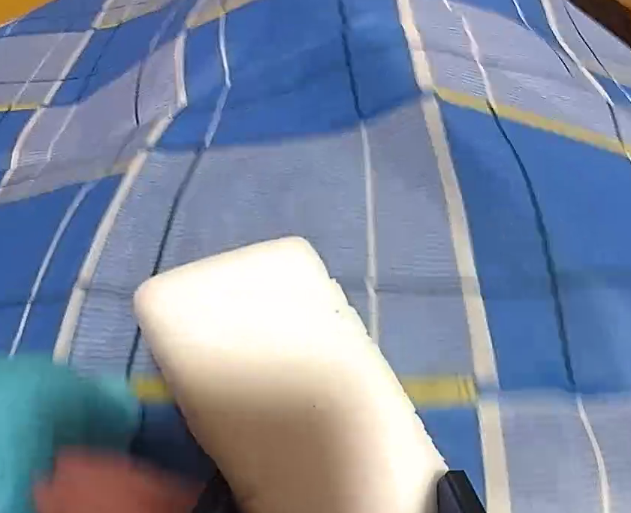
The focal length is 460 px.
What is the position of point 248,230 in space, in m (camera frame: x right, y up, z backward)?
(-0.031, 0.013, -0.214)

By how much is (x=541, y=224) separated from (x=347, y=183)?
0.315 feet

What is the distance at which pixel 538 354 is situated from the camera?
160mm

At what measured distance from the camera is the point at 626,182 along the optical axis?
215 mm

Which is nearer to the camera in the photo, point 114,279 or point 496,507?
point 496,507

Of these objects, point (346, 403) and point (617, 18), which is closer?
point (346, 403)

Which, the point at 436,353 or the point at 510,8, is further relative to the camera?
the point at 510,8

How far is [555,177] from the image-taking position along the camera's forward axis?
201 mm

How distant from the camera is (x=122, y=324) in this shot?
7.23 inches

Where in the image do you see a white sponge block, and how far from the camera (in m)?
(286, 404), 0.104 m

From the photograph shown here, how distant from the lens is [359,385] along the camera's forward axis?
4.57 inches

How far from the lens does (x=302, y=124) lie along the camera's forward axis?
0.269m

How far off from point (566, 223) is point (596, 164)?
0.066m

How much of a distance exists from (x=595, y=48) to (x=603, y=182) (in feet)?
0.873

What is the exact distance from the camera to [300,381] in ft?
0.358

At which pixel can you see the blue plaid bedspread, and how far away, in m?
(605, 253), 0.176 m

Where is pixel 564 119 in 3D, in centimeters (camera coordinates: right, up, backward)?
(14.3, 8.8, -23.8)

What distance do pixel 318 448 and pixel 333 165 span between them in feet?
0.556

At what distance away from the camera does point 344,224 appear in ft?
0.700
